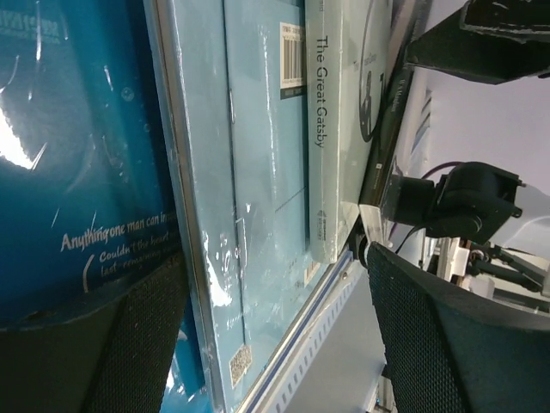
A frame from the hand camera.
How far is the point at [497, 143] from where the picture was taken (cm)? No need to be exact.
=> About 63 cm.
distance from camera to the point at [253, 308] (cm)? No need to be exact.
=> About 17 cm.
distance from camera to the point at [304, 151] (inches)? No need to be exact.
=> About 8 in.
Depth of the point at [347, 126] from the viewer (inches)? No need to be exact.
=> About 8 in.
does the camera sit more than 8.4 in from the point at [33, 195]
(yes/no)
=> No.
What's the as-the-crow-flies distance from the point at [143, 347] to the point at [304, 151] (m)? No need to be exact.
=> About 0.13 m.
